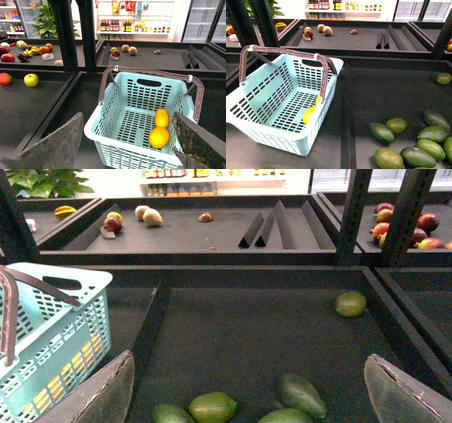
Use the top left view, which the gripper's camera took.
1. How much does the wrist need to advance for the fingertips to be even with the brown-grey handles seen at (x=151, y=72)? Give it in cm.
28.6
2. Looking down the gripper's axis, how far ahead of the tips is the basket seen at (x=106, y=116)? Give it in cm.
29.0
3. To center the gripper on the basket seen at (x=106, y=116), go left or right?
left
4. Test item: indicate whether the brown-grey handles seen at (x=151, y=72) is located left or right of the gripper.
right
